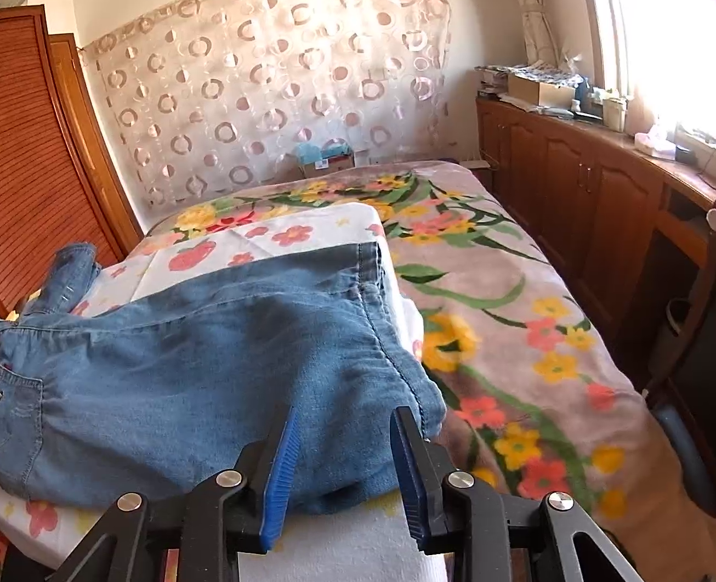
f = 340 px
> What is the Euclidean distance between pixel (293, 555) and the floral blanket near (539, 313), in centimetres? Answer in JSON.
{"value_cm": 62.4}
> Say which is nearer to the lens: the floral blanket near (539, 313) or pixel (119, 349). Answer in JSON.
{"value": "pixel (119, 349)"}
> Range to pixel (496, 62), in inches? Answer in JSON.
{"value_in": 65.9}
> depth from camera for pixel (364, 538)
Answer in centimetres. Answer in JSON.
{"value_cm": 14.1}
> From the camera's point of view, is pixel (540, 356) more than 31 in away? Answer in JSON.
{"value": false}
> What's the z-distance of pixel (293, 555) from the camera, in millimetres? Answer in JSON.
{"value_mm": 137}
